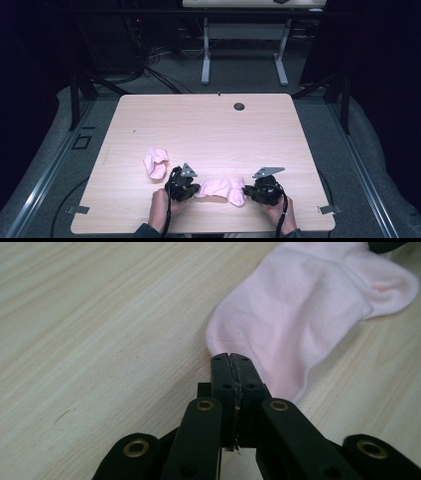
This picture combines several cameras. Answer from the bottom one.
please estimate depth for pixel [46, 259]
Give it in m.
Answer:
0.143 m
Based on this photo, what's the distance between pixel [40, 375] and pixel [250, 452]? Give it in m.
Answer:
0.121 m
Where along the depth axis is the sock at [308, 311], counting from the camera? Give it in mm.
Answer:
132 mm
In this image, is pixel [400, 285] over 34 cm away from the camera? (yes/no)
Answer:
no
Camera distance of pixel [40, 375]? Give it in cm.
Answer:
11.7 cm
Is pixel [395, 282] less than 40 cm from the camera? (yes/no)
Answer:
yes
